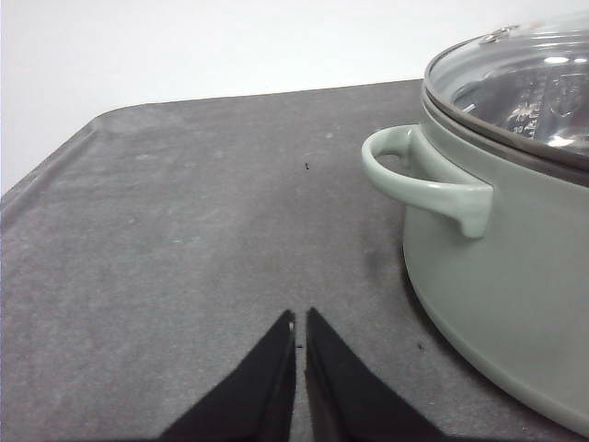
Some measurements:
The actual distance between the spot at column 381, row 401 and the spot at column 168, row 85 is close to 72.3 centimeters.
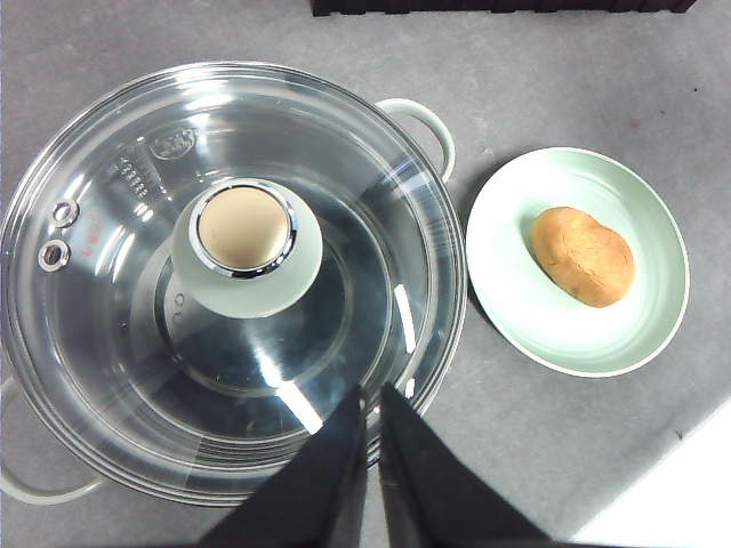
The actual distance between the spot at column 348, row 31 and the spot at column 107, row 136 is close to 28.5 centimeters.
